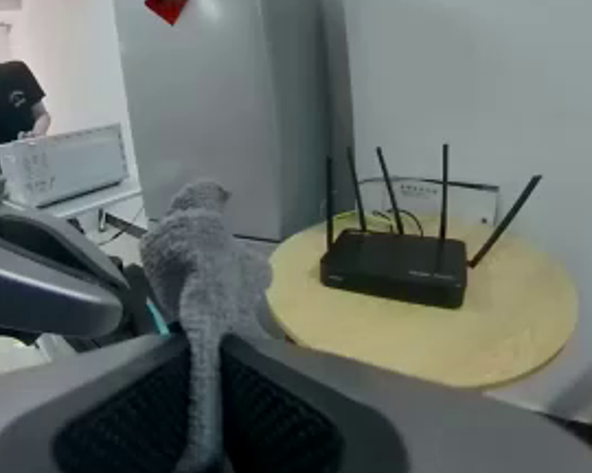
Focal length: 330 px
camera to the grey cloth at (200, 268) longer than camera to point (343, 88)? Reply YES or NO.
NO

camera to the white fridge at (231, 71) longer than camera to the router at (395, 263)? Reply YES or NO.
YES

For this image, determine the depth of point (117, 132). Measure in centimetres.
112.9

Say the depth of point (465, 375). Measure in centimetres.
43.2

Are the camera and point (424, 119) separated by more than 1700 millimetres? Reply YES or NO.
NO

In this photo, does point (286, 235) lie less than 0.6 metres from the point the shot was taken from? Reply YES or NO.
NO

